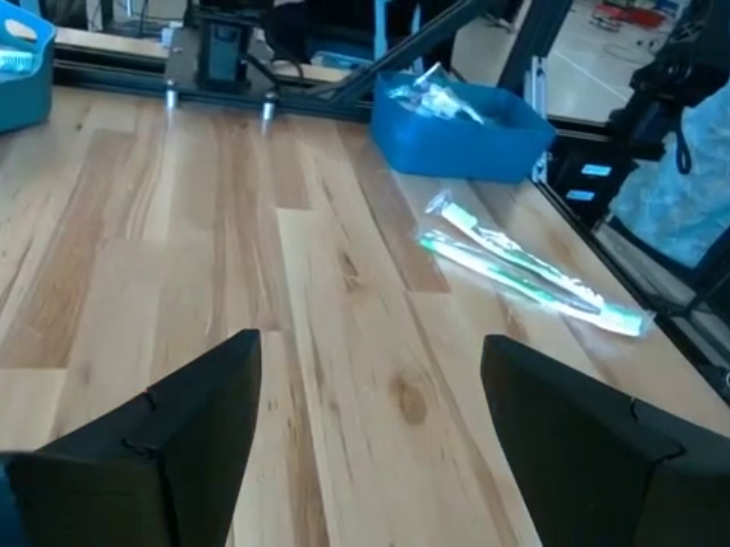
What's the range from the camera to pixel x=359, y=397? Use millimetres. 298
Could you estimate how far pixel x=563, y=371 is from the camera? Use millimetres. 87
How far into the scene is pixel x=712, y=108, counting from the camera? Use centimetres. 202
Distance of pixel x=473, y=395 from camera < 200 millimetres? Nope.
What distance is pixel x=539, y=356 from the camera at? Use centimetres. 9
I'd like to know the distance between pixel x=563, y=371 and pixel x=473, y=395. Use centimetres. 24
